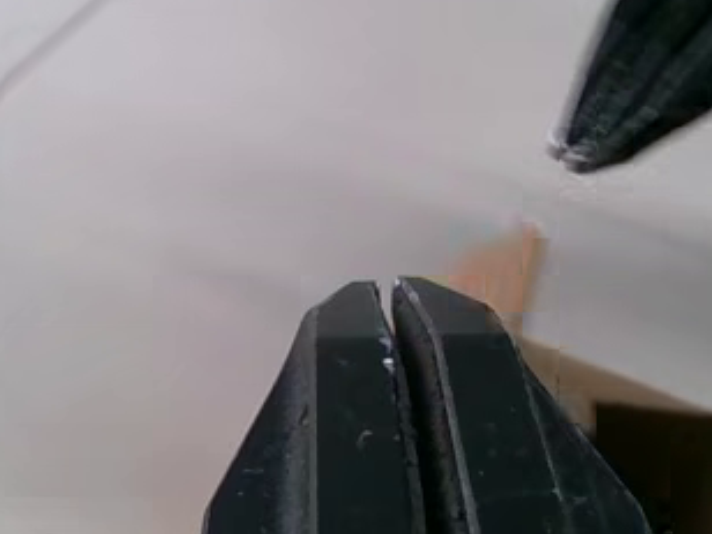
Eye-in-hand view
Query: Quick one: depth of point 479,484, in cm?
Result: About 6.3 centimeters.
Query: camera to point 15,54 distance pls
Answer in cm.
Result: About 32.9 centimeters.
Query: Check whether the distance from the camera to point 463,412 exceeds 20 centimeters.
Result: No.
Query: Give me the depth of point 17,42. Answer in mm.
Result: About 334 millimeters.
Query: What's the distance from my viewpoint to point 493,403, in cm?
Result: About 6.9 centimeters.
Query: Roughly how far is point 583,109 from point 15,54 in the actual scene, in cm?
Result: About 22.2 centimeters.
